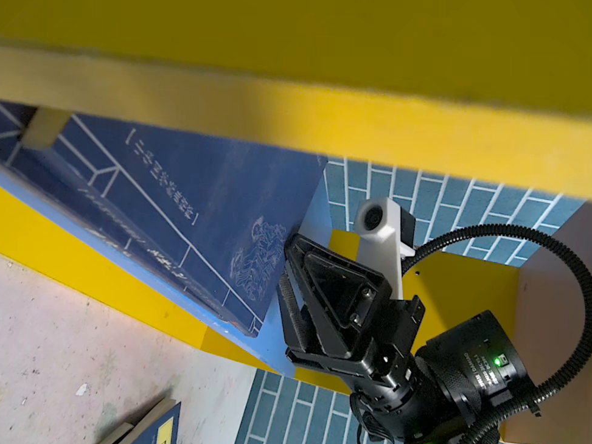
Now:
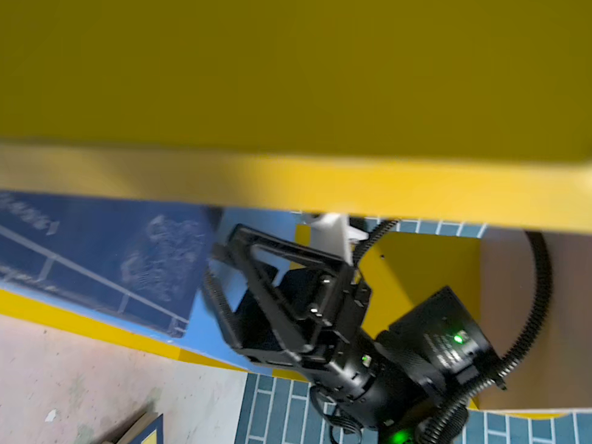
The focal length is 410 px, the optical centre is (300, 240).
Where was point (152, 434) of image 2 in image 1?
[169, 421]
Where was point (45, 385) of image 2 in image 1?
[81, 358]
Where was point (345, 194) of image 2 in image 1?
moved
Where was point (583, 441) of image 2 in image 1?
out of view
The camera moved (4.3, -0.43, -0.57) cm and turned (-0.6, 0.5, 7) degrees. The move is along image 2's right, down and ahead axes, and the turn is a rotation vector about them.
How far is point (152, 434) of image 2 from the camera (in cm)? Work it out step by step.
In image 1: (169, 421)
Lens distortion: small, but non-square pixels can throw off triangulation
Depth ≈ 49.1 cm
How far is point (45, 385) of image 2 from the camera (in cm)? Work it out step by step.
In image 1: (81, 358)
Lens distortion: small, but non-square pixels can throw off triangulation
Depth ≈ 35.6 cm
